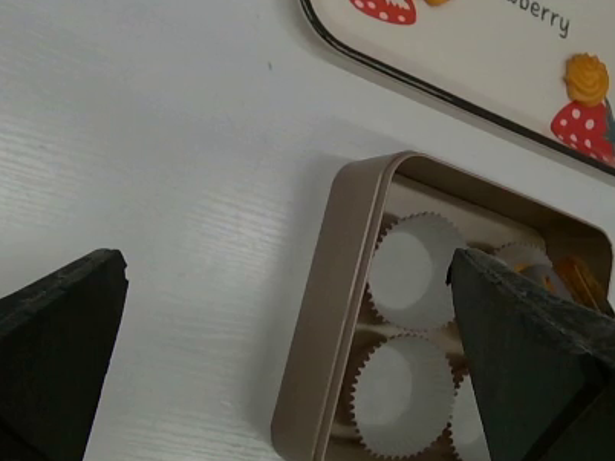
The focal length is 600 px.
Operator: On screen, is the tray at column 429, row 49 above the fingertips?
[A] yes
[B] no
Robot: A
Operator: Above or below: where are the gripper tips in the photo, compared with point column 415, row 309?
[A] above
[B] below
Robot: A
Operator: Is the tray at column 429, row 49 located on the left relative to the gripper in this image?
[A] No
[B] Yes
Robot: A
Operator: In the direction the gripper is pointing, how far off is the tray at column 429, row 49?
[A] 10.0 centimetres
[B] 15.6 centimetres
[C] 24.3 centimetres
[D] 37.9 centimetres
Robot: C
